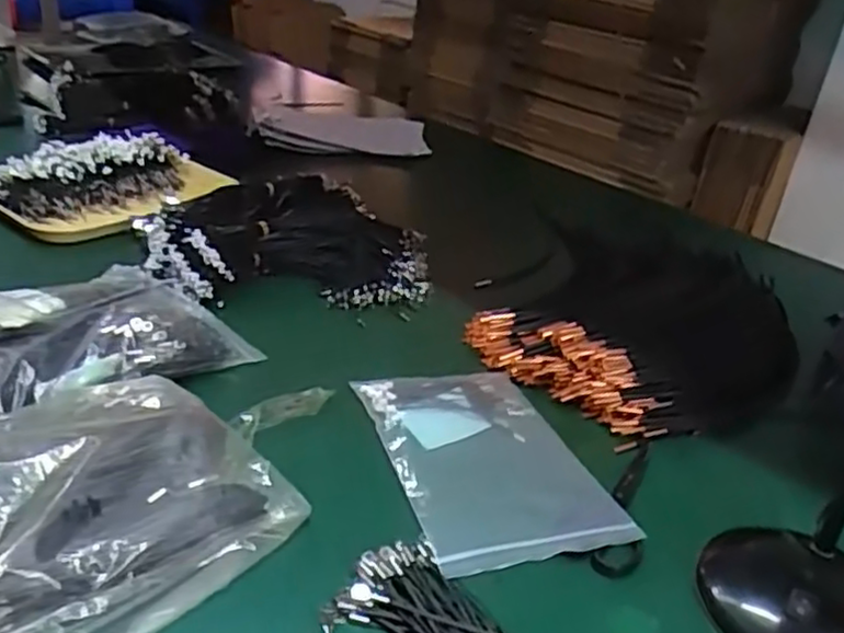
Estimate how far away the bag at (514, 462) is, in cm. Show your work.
Opposite edges: (351, 383), (644, 536)
Actual size ≈ 26.8 cm
Apparent size = √((644 − 351)² + (536 − 383)²) = 331 px
Focal length ≈ 760 px
Distance from the camera = focal length × actual size ÷ apparent size = 760 × 26.8 ÷ 331 = 61.5 cm
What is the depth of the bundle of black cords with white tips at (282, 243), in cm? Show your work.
Opposite edges: (144, 241), (423, 241)
Actual size ≈ 33.6 cm
Apparent size = 423 − 144 = 279 px
Distance from the camera = focal length × actual size ÷ apparent size = 760 × 33.6 ÷ 279 = 91.5 cm
